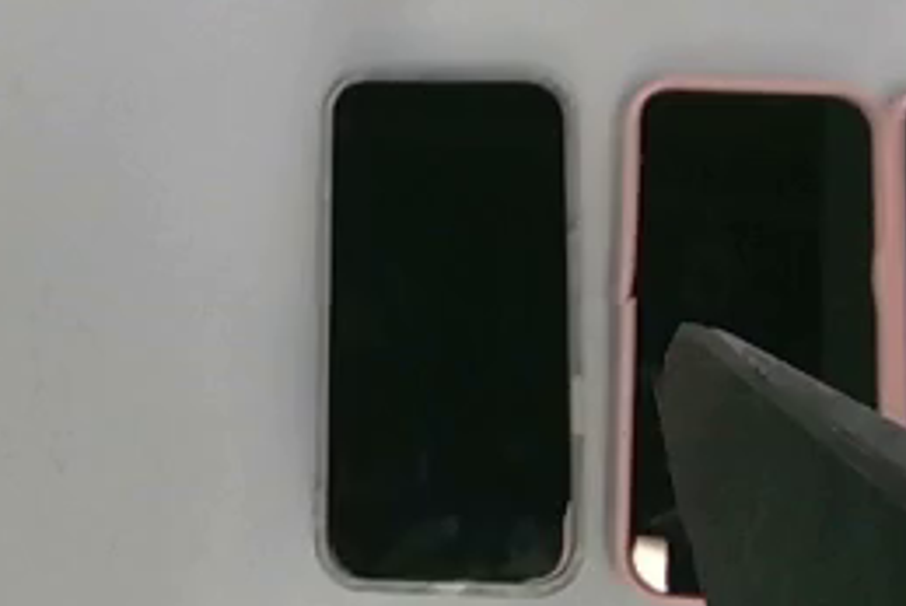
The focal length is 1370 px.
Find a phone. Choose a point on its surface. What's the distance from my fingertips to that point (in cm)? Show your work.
Where the fingertips would meet: at (263, 358), depth ≈ 14.9 cm
Phone: at (449, 457), depth ≈ 39.4 cm
Forward = object depth - fingertip depth = 39.4 - 14.9 = 24.5 cm
Right of the fingertips ≈ 5.1 cm
Down from the fingertips ≈ 5.6 cm
Total distance = √(forward² + right² + down²) = √(24.5² + 5.1² + 5.6²) = 25.6 cm
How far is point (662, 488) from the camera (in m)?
0.39
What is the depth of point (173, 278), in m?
0.41
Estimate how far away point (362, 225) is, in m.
0.41
